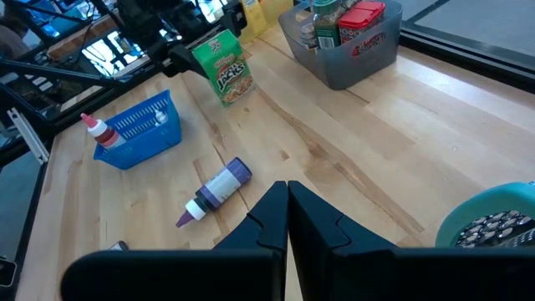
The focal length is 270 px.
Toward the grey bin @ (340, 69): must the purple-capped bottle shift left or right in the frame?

right

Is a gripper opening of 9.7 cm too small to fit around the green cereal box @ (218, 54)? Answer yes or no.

no

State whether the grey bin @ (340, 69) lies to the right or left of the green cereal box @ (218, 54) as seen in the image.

right

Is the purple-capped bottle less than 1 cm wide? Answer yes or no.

no

